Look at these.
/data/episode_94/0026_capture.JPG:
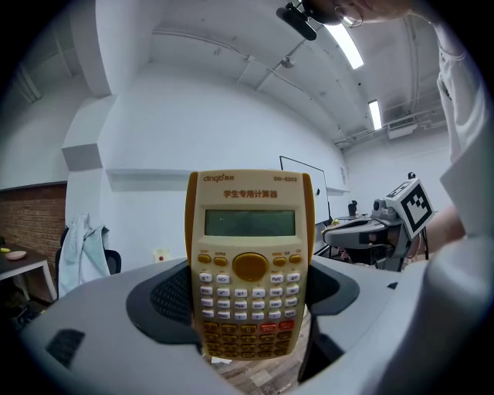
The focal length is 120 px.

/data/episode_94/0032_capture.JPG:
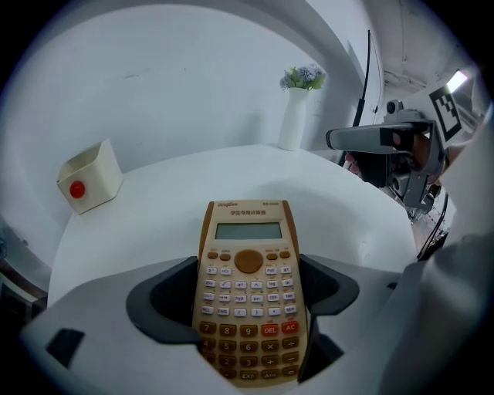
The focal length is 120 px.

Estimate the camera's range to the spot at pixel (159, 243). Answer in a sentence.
The range from the camera to the spot at pixel (159, 243) is 0.125 m.

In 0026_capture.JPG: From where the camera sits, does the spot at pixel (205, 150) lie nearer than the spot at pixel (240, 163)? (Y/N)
Y

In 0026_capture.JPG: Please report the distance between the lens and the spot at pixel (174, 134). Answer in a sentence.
From the look of it, the spot at pixel (174, 134) is 0.883 m from the camera.

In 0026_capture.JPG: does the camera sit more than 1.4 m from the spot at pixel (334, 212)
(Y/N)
Y

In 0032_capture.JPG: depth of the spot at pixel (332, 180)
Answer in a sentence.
Relative to the camera, the spot at pixel (332, 180) sits at a depth of 0.293 m.

